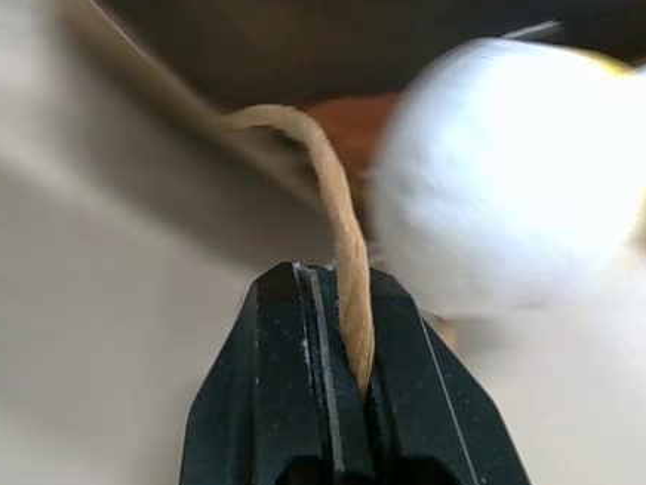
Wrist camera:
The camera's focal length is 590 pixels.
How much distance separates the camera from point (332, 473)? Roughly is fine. Around 6 cm.
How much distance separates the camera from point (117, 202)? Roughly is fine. Around 17 cm.
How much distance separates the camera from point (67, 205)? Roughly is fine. Around 16 cm.
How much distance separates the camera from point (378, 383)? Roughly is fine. Around 6 cm.
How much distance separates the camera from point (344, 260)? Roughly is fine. Around 8 cm.
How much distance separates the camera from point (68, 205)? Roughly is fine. Around 16 cm.
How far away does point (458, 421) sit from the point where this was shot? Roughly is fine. Around 6 cm.
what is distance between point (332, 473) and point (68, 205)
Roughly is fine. Around 13 cm.
